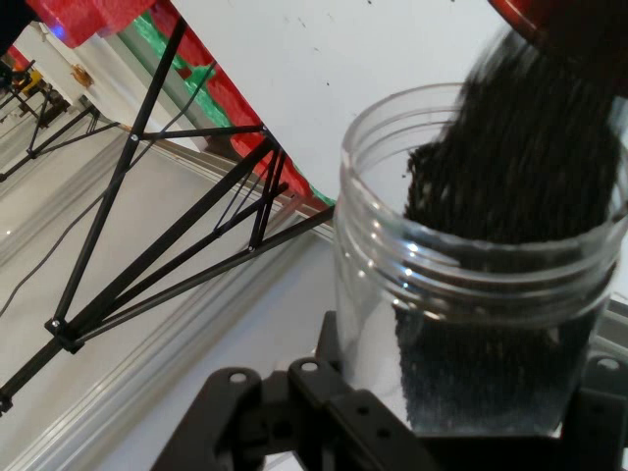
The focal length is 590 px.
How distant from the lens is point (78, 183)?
297.0 cm

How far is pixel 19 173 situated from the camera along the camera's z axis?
11.952ft

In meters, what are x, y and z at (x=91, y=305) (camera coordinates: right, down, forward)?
(-0.324, 0.100, 0.873)

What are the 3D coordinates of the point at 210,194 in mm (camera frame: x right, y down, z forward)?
(-155, -64, 894)

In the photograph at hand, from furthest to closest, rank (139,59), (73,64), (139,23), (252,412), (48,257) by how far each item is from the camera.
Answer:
(48,257)
(73,64)
(139,59)
(139,23)
(252,412)

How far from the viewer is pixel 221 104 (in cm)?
109.4

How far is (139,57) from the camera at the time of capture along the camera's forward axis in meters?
1.224

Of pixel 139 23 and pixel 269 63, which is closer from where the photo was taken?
pixel 269 63

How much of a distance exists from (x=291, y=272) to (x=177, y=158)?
3.182ft

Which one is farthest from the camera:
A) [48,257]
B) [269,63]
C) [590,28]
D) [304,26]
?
[48,257]

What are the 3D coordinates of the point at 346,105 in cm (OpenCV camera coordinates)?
(3.0, -12.0, 53.7)

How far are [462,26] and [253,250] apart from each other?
53.3 centimetres

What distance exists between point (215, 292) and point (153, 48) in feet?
1.599

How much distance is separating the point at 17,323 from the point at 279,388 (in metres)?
2.292

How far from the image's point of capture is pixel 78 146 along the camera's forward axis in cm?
339.1

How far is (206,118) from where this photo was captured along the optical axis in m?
1.282

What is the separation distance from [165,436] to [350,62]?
68.5 centimetres

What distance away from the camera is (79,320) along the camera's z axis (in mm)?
870

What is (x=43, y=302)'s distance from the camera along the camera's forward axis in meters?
2.135

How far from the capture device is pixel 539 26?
0.690ft

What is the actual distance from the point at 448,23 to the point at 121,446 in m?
0.863

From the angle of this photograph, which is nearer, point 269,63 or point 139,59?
point 269,63

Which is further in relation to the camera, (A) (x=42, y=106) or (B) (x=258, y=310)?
(A) (x=42, y=106)
